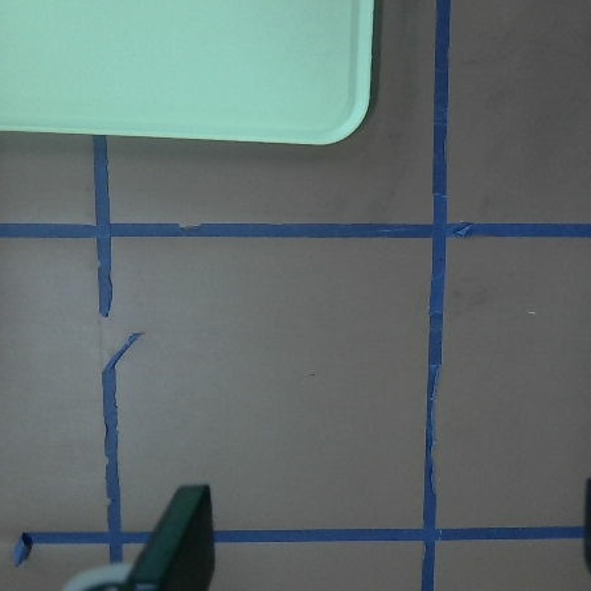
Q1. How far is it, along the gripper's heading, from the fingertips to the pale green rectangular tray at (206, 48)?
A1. 29 cm.

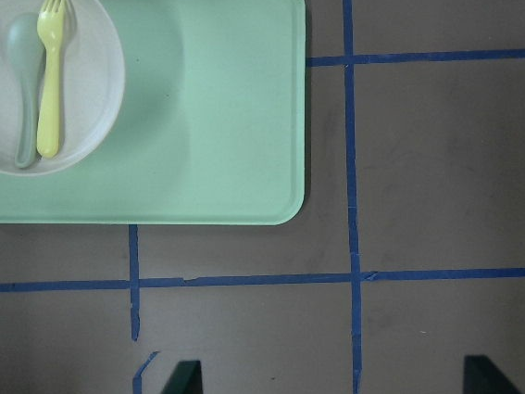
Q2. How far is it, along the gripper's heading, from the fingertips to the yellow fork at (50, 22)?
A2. 28 cm.

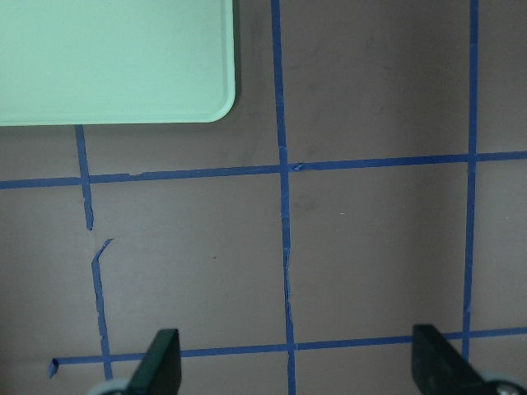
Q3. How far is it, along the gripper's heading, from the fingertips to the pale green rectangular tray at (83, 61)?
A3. 30 cm.

